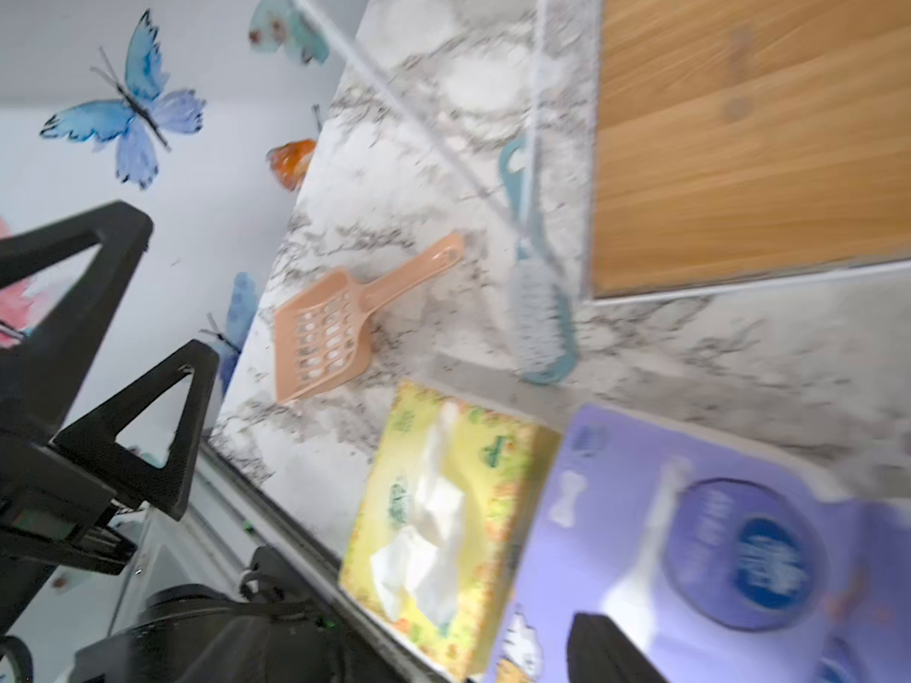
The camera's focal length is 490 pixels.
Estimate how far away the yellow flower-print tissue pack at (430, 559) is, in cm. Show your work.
Actual size ~ 12.3 cm
Edges: (403, 642), (481, 406)
Size in pixels = sqrt((481 - 403)**2 + (642 - 406)**2) = 249 px
Depth = focal length * actual size / size in pixels = 490 * 12.3 / 249 = 24.2 cm
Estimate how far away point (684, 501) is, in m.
0.182
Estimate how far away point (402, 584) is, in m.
0.264
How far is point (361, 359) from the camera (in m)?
0.376
